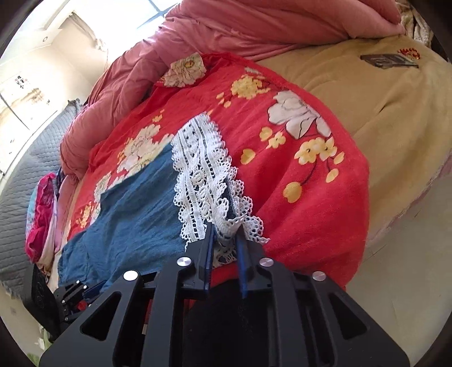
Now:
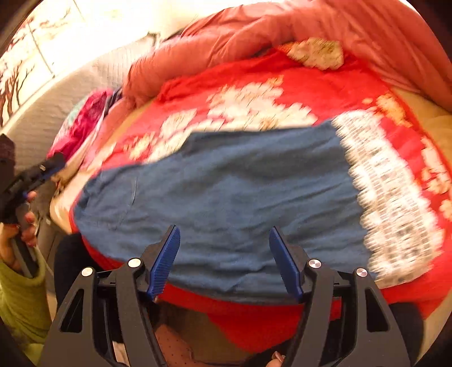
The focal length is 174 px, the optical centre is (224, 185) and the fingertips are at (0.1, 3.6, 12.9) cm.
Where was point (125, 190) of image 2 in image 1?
[81, 251]
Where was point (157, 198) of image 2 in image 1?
[94, 250]
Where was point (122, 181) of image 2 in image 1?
[77, 247]
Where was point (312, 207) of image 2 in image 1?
[154, 222]
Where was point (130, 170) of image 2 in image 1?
[80, 237]
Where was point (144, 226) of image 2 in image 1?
[91, 272]
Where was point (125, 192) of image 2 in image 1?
[82, 252]
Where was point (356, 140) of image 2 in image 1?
[182, 150]
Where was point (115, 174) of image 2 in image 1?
[72, 244]
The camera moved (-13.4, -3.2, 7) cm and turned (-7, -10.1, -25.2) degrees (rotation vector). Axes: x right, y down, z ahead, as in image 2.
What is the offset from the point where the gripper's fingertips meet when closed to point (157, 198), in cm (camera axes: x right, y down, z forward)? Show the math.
Match in image 1: (94, 250)
Lens distortion: too large to triangulate
Depth by eye ≈ 22.9 cm
Right of the camera ≈ -9.3 cm
Down from the camera ≈ 1.8 cm
From the fingertips = (right, down, depth) − fingertips = (-9.3, 1.8, 22.9) − (0.1, 3.6, 12.9) = (-9.4, -1.8, 10.0) cm
Would the fingertips close on that exact spot? no
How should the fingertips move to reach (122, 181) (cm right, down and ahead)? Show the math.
Match in image 1: (77, 247)
Lens distortion: too large to triangulate
Depth by eye ≈ 27.6 cm
Right of the camera ≈ -18.6 cm
Down from the camera ≈ -0.6 cm
From the fingertips = (right, down, depth) − fingertips = (-18.6, -0.6, 27.6) − (0.1, 3.6, 12.9) = (-18.7, -4.2, 14.7) cm
Would the fingertips close on that exact spot? no
